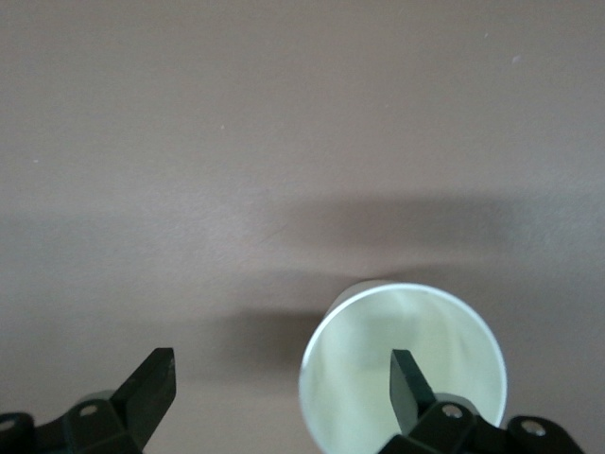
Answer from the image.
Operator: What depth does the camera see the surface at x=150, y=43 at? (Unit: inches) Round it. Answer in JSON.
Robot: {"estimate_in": 9}
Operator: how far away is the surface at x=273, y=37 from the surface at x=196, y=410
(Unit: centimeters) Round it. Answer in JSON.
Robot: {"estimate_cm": 23}
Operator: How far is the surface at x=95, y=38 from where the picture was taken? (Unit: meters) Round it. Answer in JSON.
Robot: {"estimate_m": 0.23}
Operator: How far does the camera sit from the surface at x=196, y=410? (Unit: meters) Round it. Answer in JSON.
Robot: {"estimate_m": 0.23}
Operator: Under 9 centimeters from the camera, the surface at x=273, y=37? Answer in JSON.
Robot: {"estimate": false}
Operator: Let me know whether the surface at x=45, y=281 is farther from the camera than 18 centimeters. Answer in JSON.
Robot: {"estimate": true}
